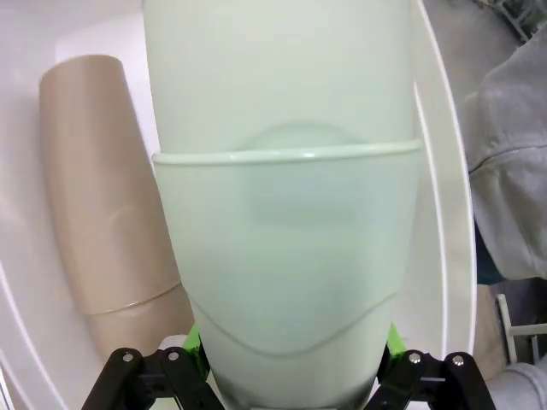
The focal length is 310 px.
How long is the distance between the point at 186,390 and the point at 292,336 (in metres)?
0.038

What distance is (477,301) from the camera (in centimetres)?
140.2

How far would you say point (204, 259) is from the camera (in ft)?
0.219

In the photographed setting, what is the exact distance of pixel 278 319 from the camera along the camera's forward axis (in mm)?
66

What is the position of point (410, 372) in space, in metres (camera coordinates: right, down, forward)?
(0.042, 0.049, 0.080)

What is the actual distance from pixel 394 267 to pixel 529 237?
42.8cm

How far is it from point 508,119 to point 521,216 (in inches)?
5.40

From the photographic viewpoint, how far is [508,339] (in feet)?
4.488

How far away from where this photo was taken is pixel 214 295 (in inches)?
2.74

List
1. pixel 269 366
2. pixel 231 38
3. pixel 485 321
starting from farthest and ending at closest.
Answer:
pixel 485 321 > pixel 269 366 > pixel 231 38

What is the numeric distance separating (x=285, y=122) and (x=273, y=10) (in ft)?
0.067

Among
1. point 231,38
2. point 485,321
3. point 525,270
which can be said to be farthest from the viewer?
point 485,321

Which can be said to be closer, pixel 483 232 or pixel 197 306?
pixel 197 306

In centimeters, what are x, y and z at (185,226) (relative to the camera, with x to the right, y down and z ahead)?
(-2.0, 0.2, 6.7)

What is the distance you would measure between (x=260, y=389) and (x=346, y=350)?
27 millimetres

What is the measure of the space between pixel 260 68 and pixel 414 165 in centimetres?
3.9

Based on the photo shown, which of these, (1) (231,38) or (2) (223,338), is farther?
(2) (223,338)

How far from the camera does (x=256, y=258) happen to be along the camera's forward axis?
0.061m

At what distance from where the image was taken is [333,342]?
6.9 cm

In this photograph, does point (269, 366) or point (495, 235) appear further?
point (495, 235)

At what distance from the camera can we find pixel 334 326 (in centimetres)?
6.7

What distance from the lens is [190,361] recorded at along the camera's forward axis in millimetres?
86

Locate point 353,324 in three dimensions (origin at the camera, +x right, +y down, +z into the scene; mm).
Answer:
(19, 26, 69)
